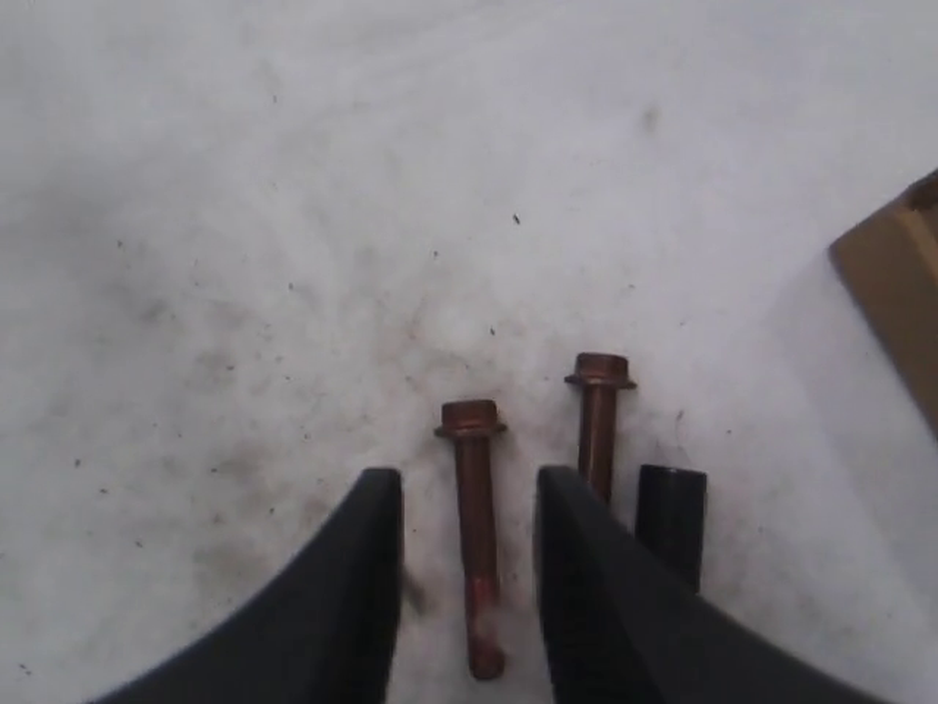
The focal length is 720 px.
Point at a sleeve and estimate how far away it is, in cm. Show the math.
Pixel: (673, 514)
Opposite edges: (634, 525), (702, 530)
Size in pixels = sqrt((702 - 634)^2 + (530 - 525)^2) = 68 px
Actual size ≈ 1.7 cm
Depth = focal length * actual size / size in pixels = 720 * 1.7 / 68 = 18.0 cm
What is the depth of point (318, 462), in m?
0.204
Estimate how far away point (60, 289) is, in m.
0.213
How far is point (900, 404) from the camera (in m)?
0.210
